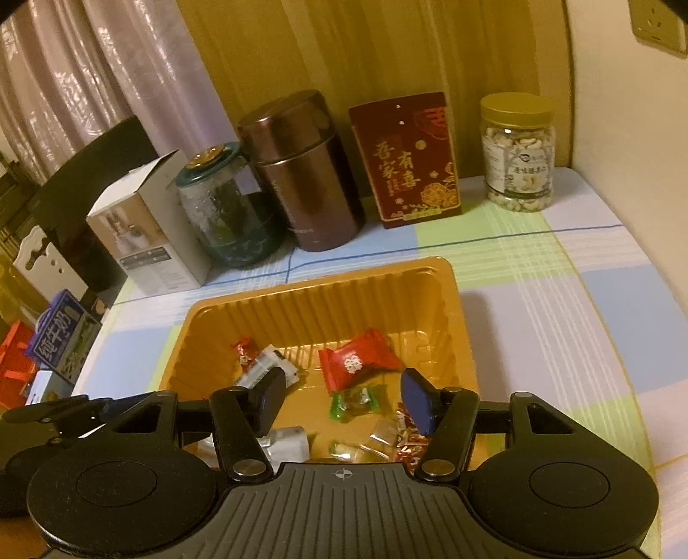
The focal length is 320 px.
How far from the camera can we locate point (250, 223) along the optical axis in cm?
40.1

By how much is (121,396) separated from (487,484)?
45.8 centimetres

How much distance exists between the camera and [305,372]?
0.304 metres

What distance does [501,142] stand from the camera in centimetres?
31.2

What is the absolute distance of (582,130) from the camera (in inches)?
12.93

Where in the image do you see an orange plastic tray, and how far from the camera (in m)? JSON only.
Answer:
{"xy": [318, 293], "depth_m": 0.288}

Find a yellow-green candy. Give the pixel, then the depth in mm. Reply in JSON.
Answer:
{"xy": [344, 447], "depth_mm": 232}

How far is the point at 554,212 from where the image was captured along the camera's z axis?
0.343m

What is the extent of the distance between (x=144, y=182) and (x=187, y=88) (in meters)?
1.045

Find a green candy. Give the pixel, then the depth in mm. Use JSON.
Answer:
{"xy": [354, 399], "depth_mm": 255}

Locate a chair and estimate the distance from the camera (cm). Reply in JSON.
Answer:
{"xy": [90, 194], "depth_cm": 52.9}

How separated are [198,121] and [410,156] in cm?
119.3

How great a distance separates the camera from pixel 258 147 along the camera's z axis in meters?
0.332

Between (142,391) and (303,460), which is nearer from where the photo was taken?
(303,460)

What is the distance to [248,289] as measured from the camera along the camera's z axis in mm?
420

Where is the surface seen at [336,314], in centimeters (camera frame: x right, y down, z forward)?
(-0.6, 1.6, 29.9)

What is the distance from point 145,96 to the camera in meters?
1.010

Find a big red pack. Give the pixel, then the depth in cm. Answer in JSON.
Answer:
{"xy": [359, 357], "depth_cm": 26.7}

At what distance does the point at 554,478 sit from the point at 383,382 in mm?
229

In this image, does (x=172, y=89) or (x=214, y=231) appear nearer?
(x=214, y=231)

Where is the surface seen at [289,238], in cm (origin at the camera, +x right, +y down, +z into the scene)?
(-8.0, -8.8, 46.9)

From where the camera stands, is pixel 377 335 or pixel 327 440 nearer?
pixel 327 440
